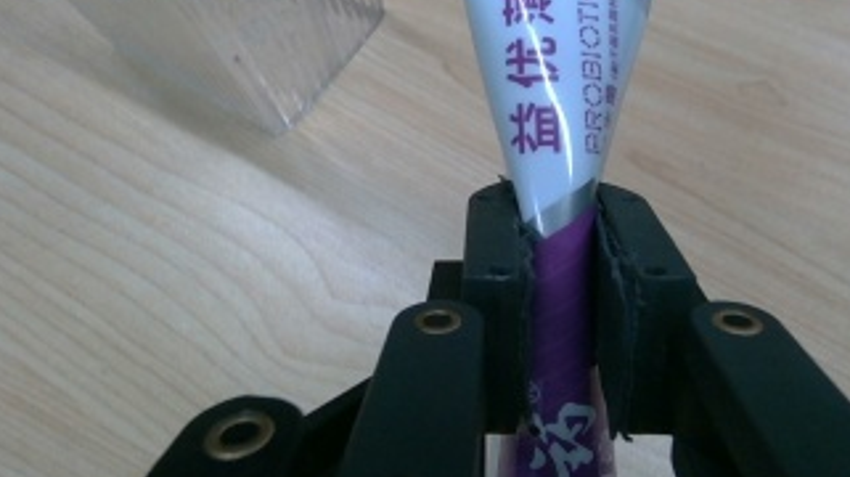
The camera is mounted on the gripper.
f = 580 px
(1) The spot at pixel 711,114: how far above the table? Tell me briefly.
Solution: It's 0 millimeters up.
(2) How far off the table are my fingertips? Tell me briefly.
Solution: I'd estimate 102 millimeters.
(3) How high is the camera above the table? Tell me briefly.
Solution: The camera is at 206 millimeters.
